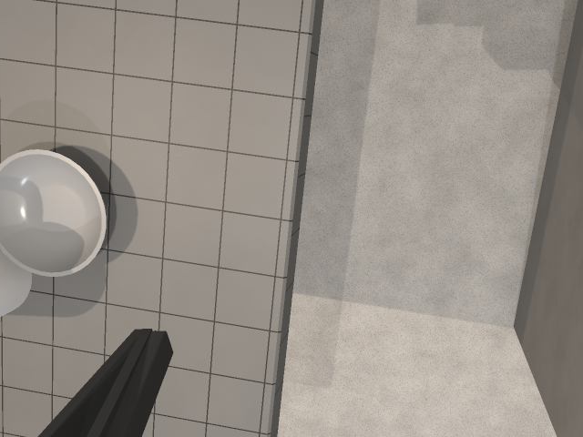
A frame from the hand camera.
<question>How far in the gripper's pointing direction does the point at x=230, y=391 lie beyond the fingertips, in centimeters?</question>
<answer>Moving straight along its axis, the tool tip reaches the level of the point at x=230, y=391 after 19.7 cm.</answer>
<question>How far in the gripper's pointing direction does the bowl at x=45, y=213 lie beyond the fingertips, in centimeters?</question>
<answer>Moving straight along its axis, the tool tip reaches the level of the bowl at x=45, y=213 after 25.6 cm.</answer>
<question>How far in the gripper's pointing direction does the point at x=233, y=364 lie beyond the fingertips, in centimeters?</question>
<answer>Moving straight along its axis, the tool tip reaches the level of the point at x=233, y=364 after 20.5 cm.</answer>
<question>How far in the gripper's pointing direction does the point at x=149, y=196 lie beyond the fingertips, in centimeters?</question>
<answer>Moving straight along its axis, the tool tip reaches the level of the point at x=149, y=196 after 25.8 cm.</answer>
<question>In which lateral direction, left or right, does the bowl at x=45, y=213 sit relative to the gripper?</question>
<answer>To line up with the bowl at x=45, y=213, the gripper must shift left.</answer>
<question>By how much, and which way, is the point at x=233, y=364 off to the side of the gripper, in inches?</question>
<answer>The TCP must translate sideways to align with the point at x=233, y=364, by 4.2 in to the left.</answer>
